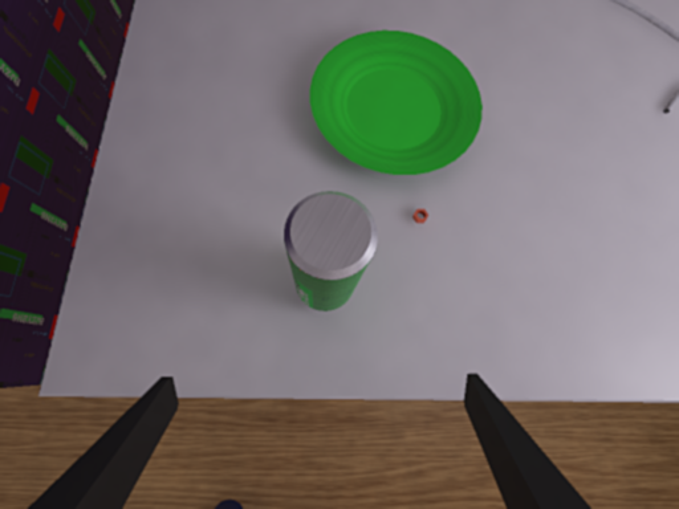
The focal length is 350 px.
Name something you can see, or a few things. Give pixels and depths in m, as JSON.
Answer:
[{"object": "can", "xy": [329, 247], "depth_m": 0.193}, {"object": "plate", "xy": [395, 102], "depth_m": 0.382}, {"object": "nut", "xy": [425, 215], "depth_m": 0.345}]

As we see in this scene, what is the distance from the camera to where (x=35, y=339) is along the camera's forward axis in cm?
52.3

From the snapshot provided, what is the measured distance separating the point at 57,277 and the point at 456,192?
2.002 feet

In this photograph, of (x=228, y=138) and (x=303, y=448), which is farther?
(x=303, y=448)

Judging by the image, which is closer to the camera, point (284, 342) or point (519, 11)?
point (284, 342)

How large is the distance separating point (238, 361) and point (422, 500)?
3.121 ft

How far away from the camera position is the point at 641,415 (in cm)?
108.2

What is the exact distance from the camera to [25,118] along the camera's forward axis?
493 millimetres

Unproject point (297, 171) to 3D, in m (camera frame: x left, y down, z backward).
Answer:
(0.042, -0.083, -0.355)

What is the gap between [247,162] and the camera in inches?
13.96

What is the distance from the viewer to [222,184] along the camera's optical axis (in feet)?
1.13

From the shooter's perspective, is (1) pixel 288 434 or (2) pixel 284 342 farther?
(1) pixel 288 434

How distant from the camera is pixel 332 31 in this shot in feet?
1.35

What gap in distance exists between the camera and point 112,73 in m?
0.69

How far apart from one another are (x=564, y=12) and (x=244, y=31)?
0.39m

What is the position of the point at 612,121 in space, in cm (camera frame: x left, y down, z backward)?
(-30.7, -15.0, -39.9)

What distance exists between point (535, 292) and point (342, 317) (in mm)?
184

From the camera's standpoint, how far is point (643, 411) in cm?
108.6
